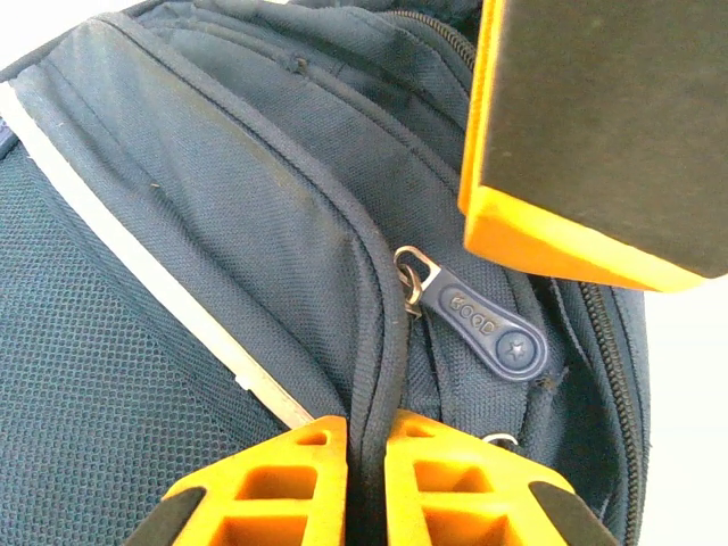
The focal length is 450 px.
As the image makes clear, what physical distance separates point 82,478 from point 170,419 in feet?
0.081

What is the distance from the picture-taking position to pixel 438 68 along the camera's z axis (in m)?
0.132

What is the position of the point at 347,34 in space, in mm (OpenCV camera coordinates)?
(-4, -72, 134)

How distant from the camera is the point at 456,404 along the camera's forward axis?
0.099 m

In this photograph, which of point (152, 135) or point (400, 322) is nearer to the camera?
point (400, 322)

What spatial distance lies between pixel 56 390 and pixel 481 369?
0.110 m

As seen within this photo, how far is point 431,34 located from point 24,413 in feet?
0.512

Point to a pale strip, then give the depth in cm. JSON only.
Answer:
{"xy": [137, 246], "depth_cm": 11.9}

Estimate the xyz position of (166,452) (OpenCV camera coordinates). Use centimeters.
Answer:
(-4.7, 4.5, 10.8)

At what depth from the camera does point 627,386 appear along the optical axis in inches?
3.87

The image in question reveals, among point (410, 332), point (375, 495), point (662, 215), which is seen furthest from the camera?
point (410, 332)

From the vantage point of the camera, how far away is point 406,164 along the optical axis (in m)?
0.119

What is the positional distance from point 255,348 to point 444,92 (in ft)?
0.301

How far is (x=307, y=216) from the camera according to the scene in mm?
105

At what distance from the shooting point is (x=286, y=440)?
78 mm

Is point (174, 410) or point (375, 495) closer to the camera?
point (375, 495)

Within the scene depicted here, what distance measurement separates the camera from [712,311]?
0.145 m

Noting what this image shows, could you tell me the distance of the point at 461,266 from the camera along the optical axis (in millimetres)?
111
